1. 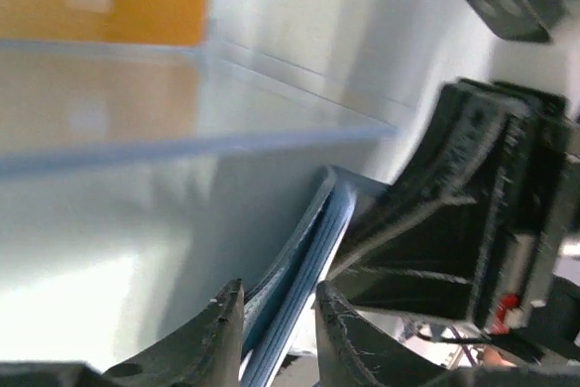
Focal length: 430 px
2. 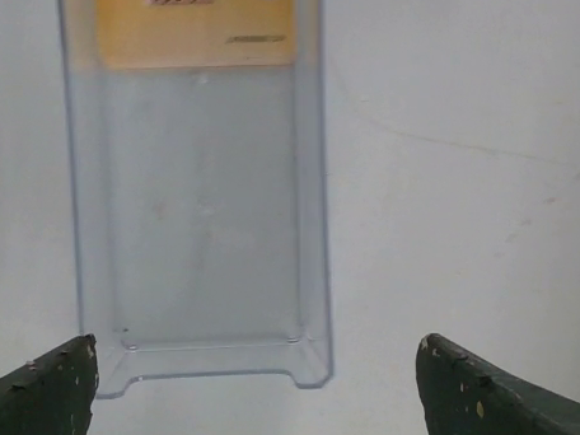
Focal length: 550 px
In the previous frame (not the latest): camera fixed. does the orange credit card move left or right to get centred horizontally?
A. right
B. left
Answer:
A. right
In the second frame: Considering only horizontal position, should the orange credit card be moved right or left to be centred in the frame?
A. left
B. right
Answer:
B. right
